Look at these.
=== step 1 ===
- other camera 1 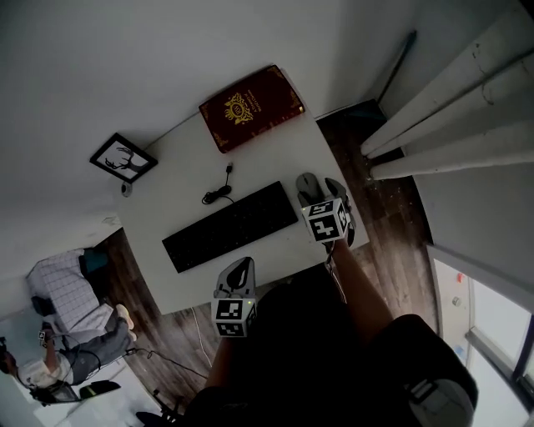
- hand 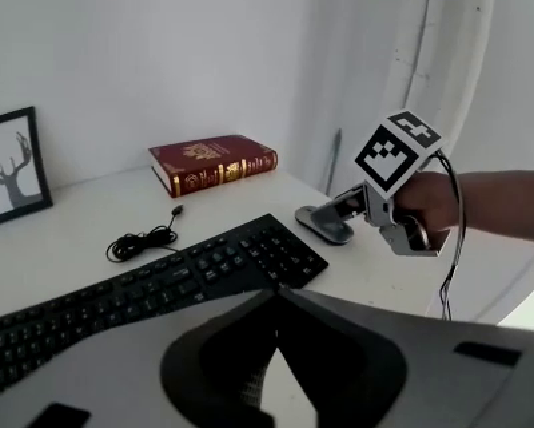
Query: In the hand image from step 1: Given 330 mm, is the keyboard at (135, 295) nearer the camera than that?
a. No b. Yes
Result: b
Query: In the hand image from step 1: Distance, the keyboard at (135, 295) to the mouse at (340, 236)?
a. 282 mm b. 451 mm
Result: a
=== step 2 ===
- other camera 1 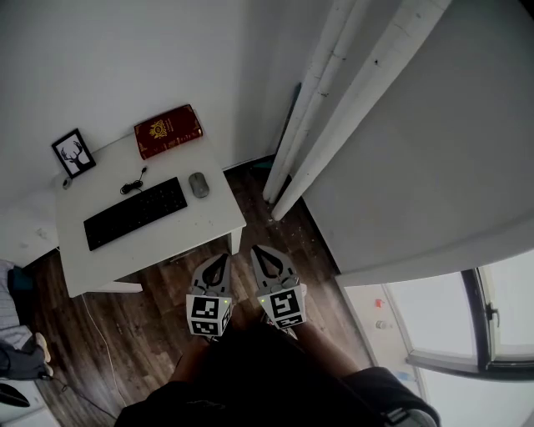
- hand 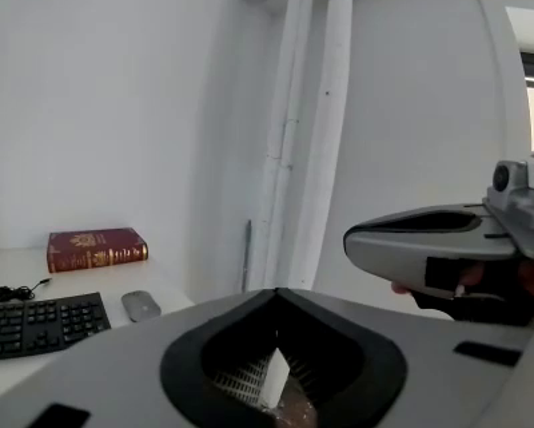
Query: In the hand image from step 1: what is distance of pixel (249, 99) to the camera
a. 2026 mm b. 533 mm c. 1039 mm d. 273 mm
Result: b
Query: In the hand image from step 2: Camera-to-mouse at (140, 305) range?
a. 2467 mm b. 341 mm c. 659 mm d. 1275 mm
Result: b
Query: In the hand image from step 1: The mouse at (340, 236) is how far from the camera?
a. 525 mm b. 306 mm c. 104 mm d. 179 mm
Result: b
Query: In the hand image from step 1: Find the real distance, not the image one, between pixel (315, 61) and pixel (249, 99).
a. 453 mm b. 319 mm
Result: b
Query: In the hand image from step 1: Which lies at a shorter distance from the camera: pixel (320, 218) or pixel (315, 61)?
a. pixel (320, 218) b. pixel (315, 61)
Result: a
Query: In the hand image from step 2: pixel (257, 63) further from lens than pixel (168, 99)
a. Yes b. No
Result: a
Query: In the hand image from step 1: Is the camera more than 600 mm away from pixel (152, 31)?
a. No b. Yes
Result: a
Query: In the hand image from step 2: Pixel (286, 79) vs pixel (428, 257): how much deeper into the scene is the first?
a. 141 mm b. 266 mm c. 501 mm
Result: c
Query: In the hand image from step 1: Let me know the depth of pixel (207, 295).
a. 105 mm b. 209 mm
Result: b
